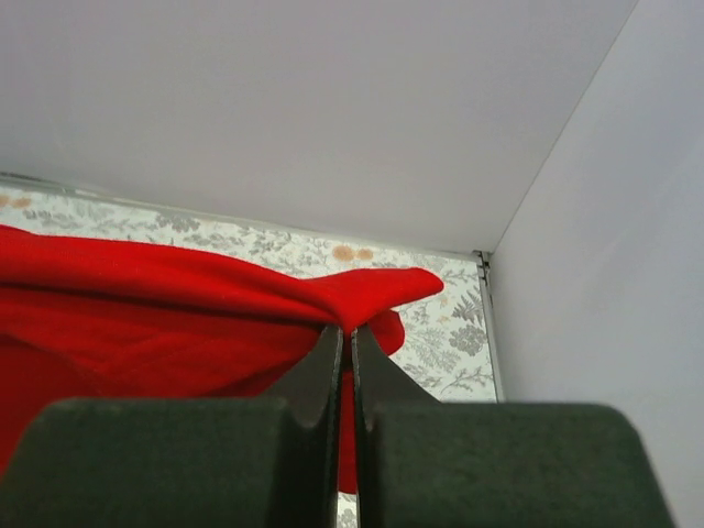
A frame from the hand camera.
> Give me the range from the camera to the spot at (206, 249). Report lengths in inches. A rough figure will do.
29
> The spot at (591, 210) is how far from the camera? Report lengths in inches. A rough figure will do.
21
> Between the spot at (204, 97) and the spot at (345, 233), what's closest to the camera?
spot at (204, 97)
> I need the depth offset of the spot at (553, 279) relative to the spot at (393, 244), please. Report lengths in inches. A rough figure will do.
-8
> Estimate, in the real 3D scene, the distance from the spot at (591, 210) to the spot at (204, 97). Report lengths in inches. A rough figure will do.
23
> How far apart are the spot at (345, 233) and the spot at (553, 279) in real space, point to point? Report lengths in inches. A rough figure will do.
15
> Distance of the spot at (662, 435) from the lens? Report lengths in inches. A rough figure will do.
15
